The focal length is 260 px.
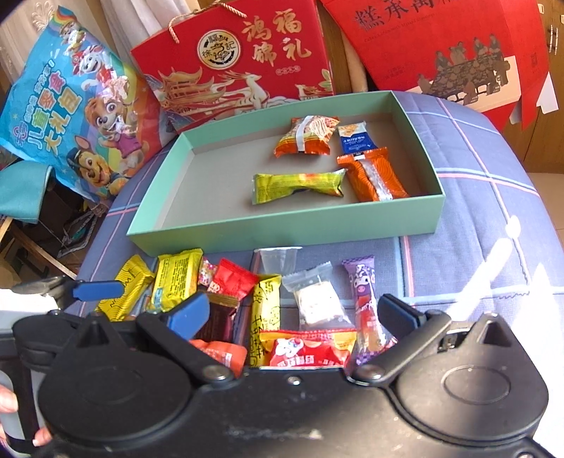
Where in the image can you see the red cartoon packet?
[303,351]

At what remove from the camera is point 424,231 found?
0.837 feet

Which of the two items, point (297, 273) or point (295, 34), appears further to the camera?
point (295, 34)

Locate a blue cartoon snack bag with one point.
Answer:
[78, 116]

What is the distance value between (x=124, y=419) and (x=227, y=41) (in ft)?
1.43

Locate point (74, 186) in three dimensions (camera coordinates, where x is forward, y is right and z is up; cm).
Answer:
(51.0, -57.7, 12.3)

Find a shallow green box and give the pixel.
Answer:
[282,229]

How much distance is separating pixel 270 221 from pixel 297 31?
284mm

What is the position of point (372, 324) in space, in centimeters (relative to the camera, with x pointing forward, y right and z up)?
(20.6, 6.8, -7.8)

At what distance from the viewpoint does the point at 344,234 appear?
26.7cm

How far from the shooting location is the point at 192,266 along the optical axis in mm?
289

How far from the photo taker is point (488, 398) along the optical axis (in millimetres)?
37

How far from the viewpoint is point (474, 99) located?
42.7 cm

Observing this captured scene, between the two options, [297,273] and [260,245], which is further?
[260,245]

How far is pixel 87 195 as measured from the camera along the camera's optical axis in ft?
1.74

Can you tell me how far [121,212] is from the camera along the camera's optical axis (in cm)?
44.2

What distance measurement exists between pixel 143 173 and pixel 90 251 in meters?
0.21

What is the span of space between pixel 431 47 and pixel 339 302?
496mm

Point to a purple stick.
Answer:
(365,307)

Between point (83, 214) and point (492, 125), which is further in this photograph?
point (83, 214)

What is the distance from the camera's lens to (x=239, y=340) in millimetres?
240
